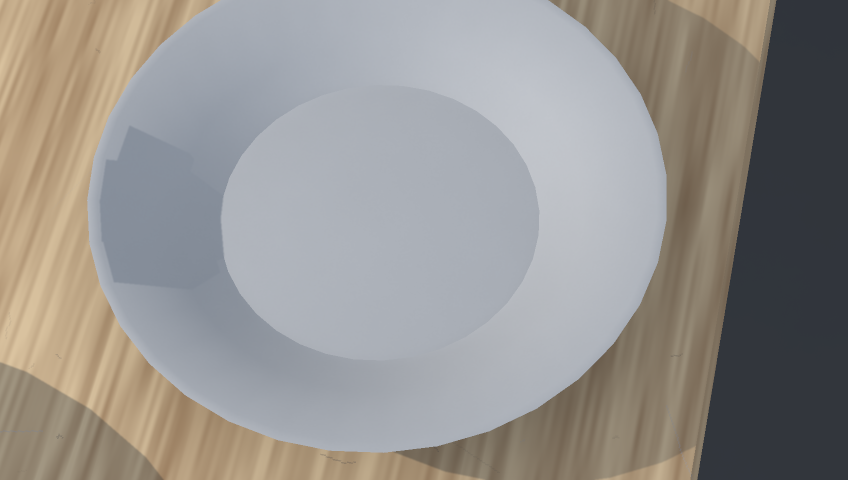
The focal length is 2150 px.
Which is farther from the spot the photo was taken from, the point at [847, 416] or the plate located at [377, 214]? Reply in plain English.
It's the point at [847, 416].
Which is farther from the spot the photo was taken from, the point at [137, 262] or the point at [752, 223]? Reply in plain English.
It's the point at [752, 223].
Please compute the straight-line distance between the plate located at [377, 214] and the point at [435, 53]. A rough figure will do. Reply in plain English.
Around 0.06 metres.
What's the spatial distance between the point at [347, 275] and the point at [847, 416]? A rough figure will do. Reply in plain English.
0.87 metres
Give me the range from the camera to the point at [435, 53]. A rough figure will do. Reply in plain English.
It's 0.68 metres away.
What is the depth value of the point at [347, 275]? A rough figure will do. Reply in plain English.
The depth is 0.65 metres.
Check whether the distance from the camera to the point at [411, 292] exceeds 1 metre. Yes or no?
no
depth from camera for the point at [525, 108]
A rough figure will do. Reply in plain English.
Roughly 0.67 metres from the viewpoint.
